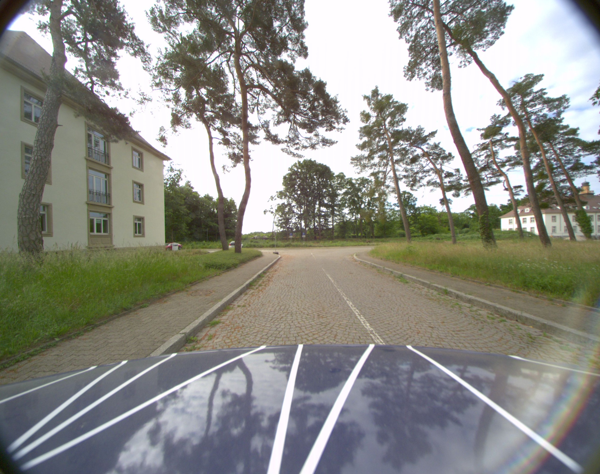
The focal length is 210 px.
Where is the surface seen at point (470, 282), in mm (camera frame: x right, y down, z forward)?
(5605, 1415, 6955)

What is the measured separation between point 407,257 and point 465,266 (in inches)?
158

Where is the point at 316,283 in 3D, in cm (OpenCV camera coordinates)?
(58, 170, 810)

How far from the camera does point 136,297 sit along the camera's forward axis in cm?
520

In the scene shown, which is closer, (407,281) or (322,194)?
(407,281)

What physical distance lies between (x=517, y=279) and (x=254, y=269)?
411 inches

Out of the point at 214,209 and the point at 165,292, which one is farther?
the point at 214,209

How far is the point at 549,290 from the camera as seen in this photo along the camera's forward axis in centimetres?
501

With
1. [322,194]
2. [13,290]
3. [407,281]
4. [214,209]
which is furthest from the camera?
[214,209]

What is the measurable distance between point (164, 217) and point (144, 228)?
370 centimetres

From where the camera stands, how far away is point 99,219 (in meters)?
17.7

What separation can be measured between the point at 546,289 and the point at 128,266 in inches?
412

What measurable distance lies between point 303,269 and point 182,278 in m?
6.04

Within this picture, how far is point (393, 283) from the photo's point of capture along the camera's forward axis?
8.15m

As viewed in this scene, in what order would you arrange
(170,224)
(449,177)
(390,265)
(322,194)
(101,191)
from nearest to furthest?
(390,265) < (101,191) < (449,177) < (170,224) < (322,194)

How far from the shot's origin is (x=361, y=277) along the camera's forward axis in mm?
9451

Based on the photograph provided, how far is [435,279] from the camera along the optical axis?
26.7ft

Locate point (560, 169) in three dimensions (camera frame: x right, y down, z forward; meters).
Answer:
(40.51, -10.89, 32.88)

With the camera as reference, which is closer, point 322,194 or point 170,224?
point 170,224

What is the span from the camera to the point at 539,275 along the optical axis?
5461mm

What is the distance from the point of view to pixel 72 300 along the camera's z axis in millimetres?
3977

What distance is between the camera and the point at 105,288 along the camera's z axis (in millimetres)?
4872

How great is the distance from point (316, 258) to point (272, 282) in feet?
32.1
